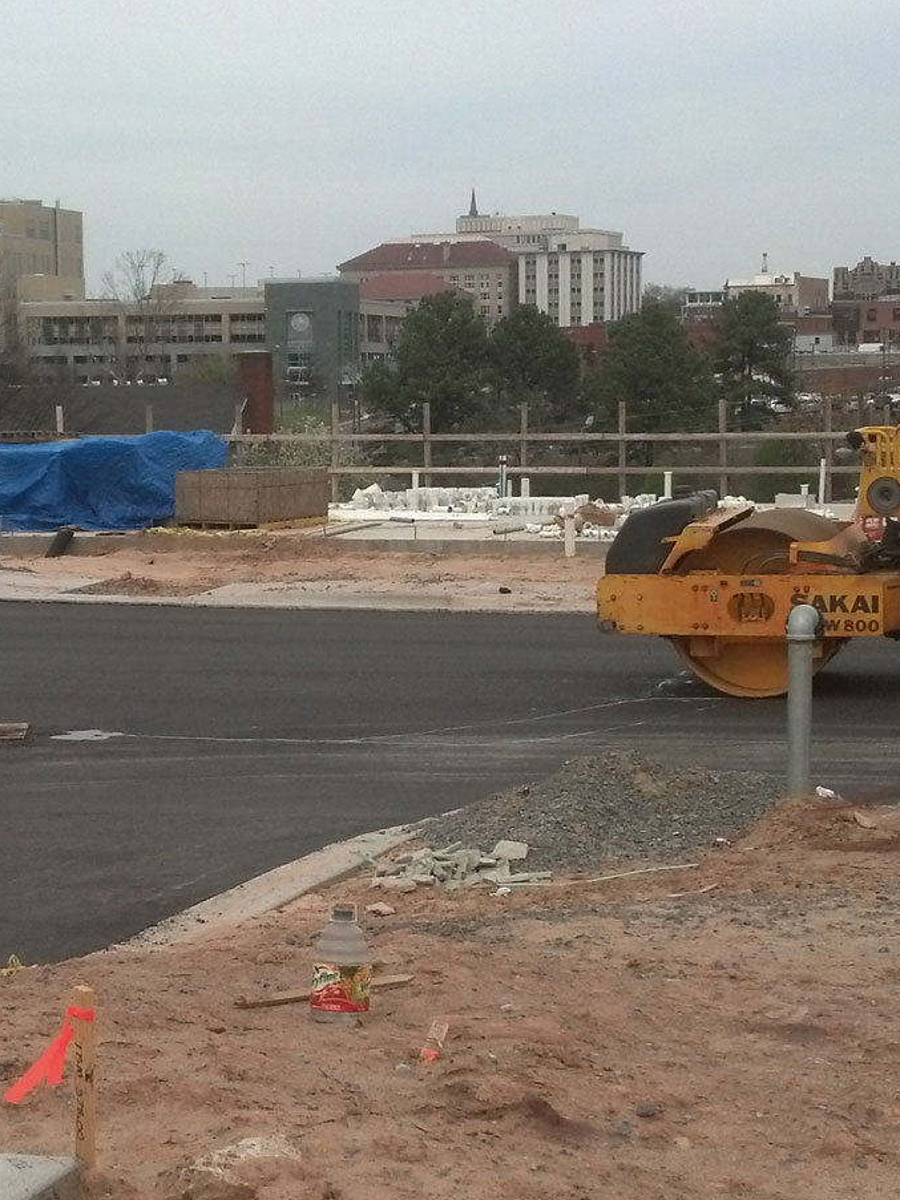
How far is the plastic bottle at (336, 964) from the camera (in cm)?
729.7
